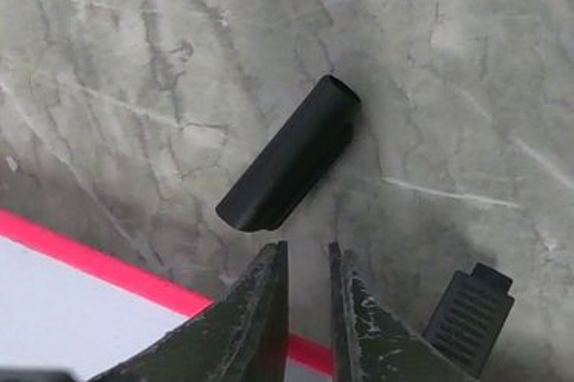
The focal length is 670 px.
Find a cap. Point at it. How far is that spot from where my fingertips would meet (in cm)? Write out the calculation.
Where the fingertips would meet: pixel (312, 262), depth ≈ 14.9 cm
Cap: pixel (290, 153), depth ≈ 15.0 cm
Forward = object depth − fingertip depth = 15.0 − 14.9 = 0.1 cm
Right of the fingertips ≈ -0.5 cm
Down from the fingertips ≈ -2.4 cm
Straight-line distance = √(forward² + right² + down²) = √(0.1² + (-0.5)² + (-2.4)²) = 2.5 cm
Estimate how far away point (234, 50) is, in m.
0.16
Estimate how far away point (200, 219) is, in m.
0.17
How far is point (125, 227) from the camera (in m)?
0.17
